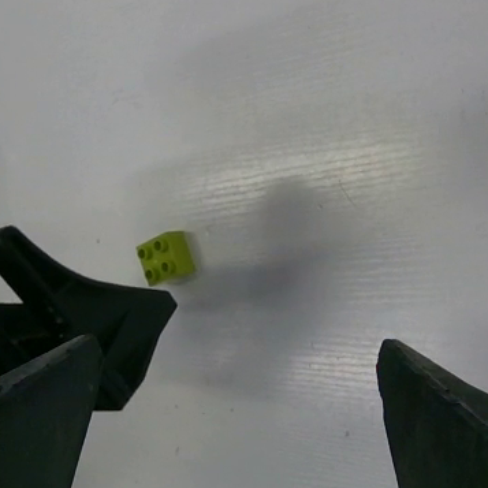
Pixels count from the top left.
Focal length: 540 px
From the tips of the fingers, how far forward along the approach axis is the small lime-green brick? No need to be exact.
Roughly 18 centimeters
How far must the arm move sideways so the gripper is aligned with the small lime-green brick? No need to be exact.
Left 6 centimeters
